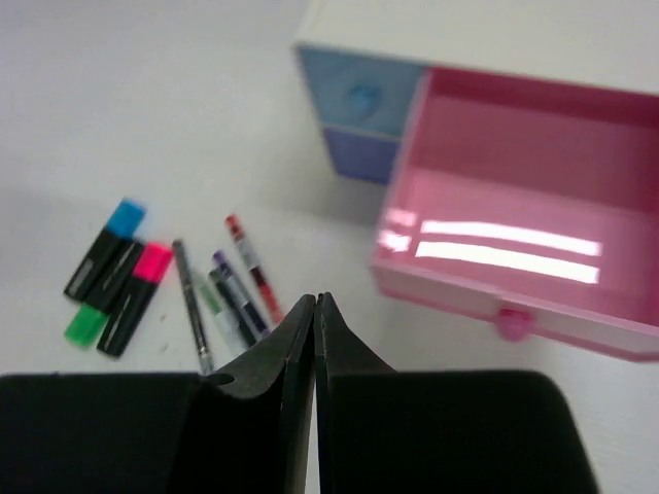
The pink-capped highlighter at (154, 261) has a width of 2.6 cm.
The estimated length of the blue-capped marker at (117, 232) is 10.6 cm.
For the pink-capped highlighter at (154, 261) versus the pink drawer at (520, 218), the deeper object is the pink-capped highlighter.
